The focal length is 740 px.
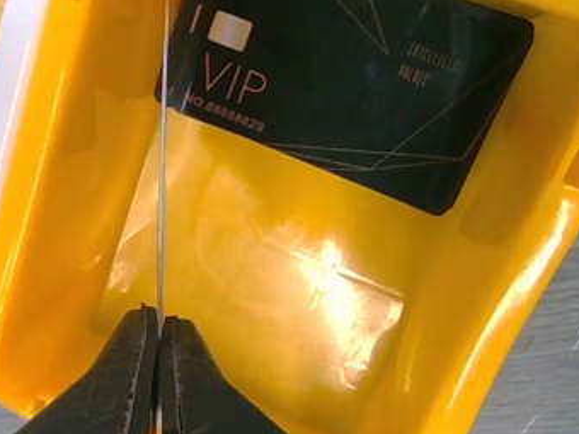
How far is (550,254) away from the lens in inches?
6.19

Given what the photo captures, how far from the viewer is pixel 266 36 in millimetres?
210

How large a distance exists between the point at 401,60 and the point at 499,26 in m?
0.025

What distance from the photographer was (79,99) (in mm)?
170

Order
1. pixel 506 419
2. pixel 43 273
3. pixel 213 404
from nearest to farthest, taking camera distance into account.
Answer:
1. pixel 213 404
2. pixel 43 273
3. pixel 506 419

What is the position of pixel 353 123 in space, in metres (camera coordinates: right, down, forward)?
(0.017, -0.026, 0.211)

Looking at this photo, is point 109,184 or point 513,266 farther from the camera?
point 109,184

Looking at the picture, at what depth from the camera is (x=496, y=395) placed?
0.809 feet

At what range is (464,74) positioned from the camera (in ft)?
0.671

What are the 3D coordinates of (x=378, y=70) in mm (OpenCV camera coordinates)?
(23, -39, 208)

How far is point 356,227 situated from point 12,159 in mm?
112

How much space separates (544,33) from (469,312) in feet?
0.231

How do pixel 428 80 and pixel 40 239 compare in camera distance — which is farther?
pixel 428 80

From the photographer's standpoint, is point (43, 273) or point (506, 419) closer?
point (43, 273)

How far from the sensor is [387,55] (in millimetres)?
206

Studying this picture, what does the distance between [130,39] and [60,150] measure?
0.121ft

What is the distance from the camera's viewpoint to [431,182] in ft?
0.698

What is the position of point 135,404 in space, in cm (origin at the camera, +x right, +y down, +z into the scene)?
(-2.0, 2.4, 9.3)

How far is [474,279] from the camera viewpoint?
175mm

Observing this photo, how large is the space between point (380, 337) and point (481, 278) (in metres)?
0.079

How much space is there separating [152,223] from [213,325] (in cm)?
4.1

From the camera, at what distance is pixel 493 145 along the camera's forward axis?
0.675 ft

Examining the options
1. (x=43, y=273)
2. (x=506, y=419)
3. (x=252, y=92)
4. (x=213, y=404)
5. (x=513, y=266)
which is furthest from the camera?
(x=506, y=419)
